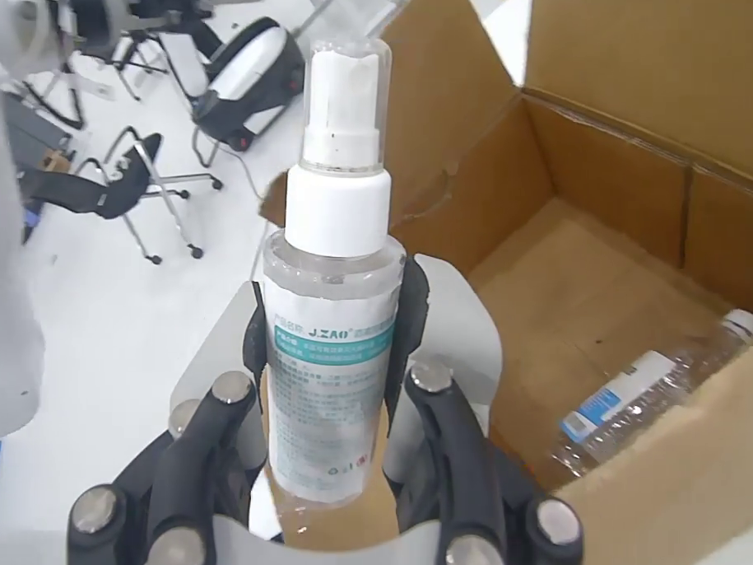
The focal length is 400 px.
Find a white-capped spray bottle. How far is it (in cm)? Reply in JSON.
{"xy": [333, 265], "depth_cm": 9.5}
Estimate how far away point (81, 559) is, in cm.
6.1
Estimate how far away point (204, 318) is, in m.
1.895
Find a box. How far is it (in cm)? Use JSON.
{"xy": [680, 162], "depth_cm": 23.0}
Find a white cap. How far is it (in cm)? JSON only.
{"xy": [340, 184], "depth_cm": 8.8}
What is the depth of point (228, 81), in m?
1.964
